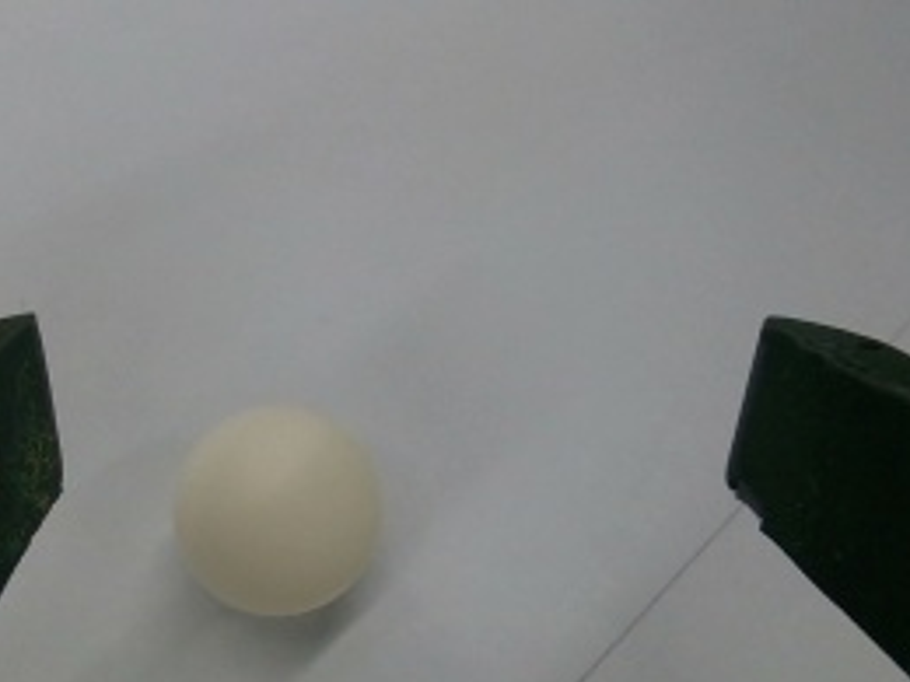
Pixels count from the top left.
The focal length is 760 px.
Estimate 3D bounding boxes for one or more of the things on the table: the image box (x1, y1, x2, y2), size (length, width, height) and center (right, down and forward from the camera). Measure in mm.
white ball: [175, 406, 382, 616]; [36, 34, 36]; [-34, 36, 139] mm

